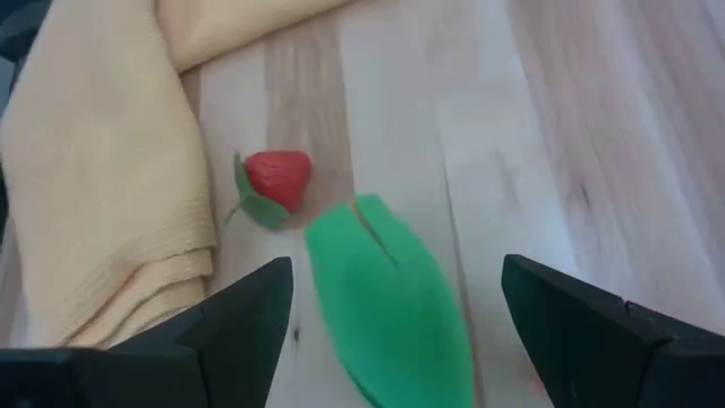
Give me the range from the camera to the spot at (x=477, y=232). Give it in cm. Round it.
It's roughly 16 centimeters from the lens.
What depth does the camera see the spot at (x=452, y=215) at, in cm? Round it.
Maybe 16 centimeters.
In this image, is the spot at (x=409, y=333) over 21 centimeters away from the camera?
Nope
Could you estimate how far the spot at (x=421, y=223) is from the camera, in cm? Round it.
16 centimeters or so.
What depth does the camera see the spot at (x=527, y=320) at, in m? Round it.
Estimated at 0.09 meters.
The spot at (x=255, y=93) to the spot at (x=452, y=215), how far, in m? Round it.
I get 0.13 meters.
